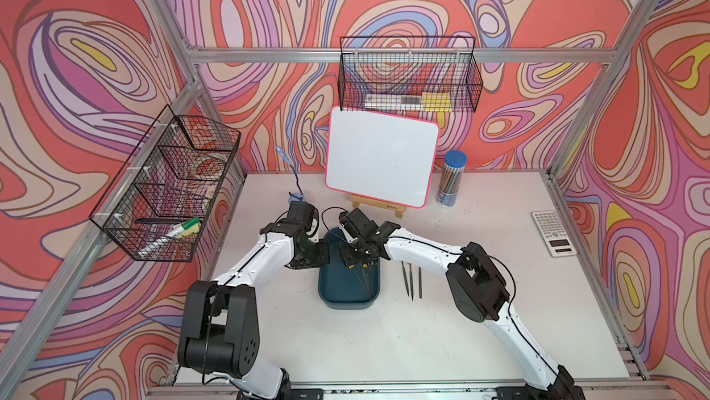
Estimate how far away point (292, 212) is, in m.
0.741
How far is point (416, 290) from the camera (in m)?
0.930
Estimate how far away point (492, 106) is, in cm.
105.7
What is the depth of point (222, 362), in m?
0.448
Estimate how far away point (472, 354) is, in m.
0.833
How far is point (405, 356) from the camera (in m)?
0.831
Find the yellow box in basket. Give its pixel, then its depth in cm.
(430, 105), 84.4 cm
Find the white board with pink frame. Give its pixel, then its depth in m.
(396, 164), 1.020 m
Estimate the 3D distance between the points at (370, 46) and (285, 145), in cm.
46.2
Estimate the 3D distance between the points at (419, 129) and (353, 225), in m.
0.360
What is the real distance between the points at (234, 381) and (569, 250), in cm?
95.0
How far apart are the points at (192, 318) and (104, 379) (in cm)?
40.2
